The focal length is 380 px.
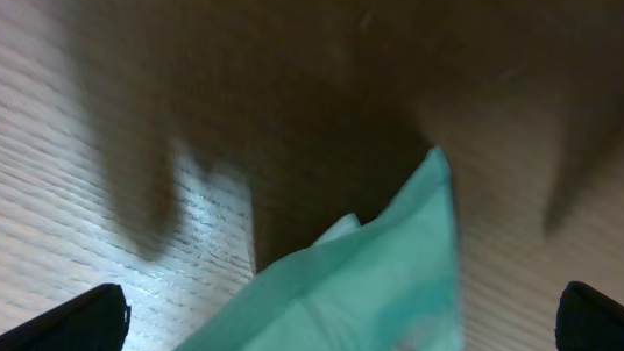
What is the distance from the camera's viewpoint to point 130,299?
11.6cm

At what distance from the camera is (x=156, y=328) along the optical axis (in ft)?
0.402

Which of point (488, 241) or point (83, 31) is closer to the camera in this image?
point (83, 31)

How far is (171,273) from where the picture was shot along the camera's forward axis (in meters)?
0.113

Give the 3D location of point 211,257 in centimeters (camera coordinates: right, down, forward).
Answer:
(-3.0, 2.4, 11.1)

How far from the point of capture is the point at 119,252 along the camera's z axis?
4.24 inches

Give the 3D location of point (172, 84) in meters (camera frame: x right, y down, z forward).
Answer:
(-0.032, -0.021, 0.087)

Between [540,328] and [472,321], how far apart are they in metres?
0.027

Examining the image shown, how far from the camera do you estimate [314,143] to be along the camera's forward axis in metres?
0.096

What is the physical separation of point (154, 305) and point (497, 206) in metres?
0.108

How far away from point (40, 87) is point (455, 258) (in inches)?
4.74

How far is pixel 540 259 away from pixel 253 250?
0.090 meters

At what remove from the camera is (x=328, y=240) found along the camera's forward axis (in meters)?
0.109

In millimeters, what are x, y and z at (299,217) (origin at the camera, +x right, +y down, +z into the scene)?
(-4, 12, 106)

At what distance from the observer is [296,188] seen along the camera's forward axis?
0.334 ft

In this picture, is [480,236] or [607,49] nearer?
[607,49]

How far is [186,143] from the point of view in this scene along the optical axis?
94 mm

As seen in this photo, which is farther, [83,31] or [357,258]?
[357,258]

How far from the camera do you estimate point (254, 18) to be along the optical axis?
3.21 inches

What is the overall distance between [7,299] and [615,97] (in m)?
0.180
